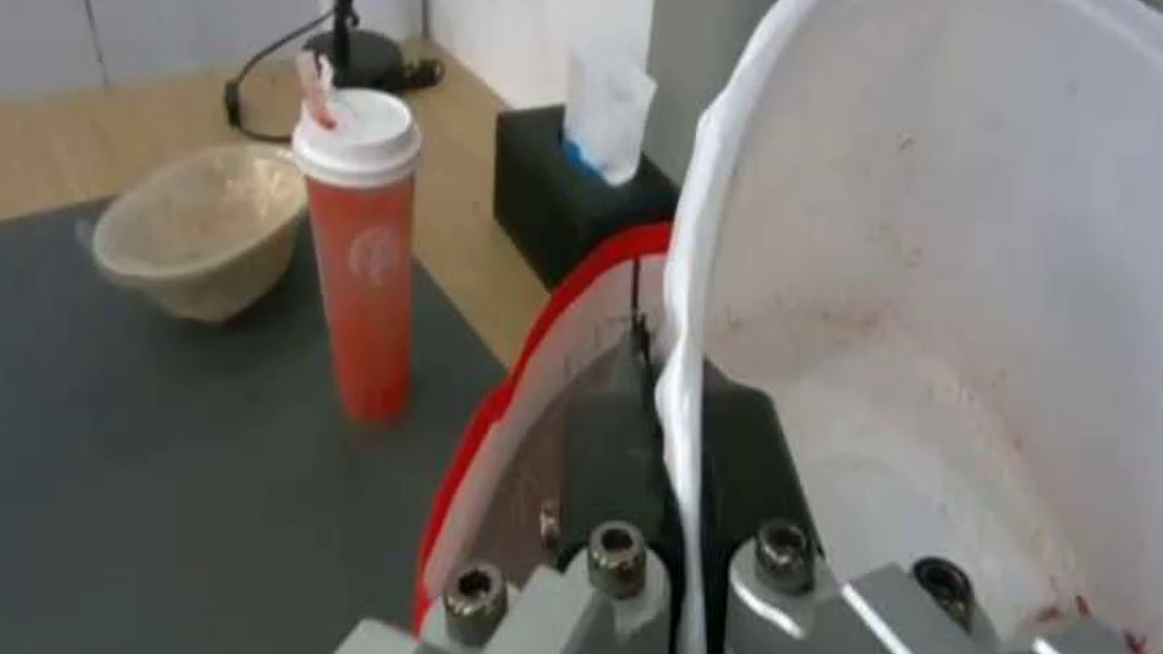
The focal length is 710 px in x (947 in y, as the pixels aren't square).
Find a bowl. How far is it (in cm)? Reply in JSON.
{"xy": [237, 199], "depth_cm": 70.6}
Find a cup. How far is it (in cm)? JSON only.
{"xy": [357, 163], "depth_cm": 47.6}
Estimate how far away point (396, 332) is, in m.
0.560
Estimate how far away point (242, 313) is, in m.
0.658
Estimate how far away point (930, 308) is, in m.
0.204
